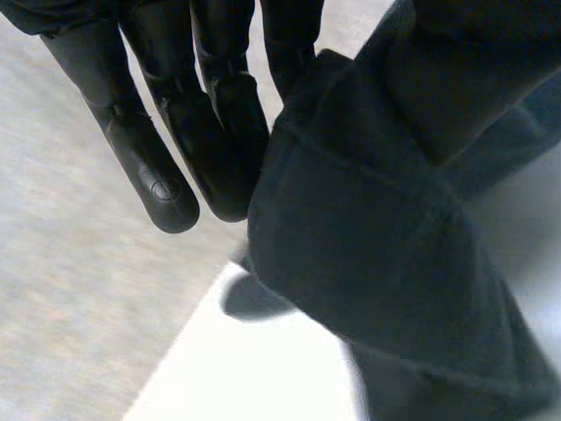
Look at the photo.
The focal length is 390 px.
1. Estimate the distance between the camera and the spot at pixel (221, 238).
The depth is 0.696 m.
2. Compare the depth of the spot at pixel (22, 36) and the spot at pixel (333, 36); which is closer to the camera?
The spot at pixel (22, 36) is closest.
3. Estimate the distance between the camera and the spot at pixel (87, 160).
Its depth is about 0.616 m.
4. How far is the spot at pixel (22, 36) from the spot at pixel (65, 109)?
Roughly 0.122 m in a straight line.
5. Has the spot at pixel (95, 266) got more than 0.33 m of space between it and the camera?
yes
